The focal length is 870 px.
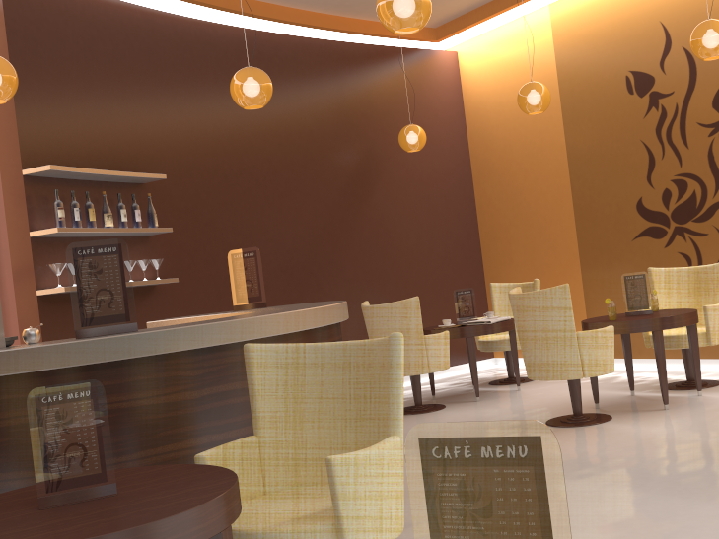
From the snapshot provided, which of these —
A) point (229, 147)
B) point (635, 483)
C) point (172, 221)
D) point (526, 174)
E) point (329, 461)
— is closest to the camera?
point (329, 461)

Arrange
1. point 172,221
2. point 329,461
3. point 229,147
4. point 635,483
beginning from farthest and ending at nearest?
point 229,147
point 172,221
point 635,483
point 329,461

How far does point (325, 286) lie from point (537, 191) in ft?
8.47

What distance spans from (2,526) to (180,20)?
6.46 meters

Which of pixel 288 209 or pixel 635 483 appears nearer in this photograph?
pixel 635 483

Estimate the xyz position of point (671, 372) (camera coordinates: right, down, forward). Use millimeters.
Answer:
(2921, 971, 8081)

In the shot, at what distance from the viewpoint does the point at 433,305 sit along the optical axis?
993 centimetres

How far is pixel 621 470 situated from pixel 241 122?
5182mm

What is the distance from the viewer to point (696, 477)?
440cm

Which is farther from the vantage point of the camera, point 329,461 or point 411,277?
point 411,277

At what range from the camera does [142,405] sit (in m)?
3.67

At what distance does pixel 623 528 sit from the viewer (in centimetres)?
374

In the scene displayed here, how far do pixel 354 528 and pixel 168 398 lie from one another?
131 cm

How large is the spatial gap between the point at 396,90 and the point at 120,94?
353 centimetres

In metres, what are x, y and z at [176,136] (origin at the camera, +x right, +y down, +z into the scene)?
(-1.62, -1.18, 7.84)

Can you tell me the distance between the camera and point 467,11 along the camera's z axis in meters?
9.54

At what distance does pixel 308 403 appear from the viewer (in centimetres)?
332

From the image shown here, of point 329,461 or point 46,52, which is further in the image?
point 46,52

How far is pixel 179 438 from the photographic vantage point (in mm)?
3729

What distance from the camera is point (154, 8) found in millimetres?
8002

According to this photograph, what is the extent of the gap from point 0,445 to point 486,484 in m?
2.97

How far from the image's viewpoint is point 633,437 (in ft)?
18.2

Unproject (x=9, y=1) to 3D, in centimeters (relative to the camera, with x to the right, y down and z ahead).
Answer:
(-252, -193, 643)
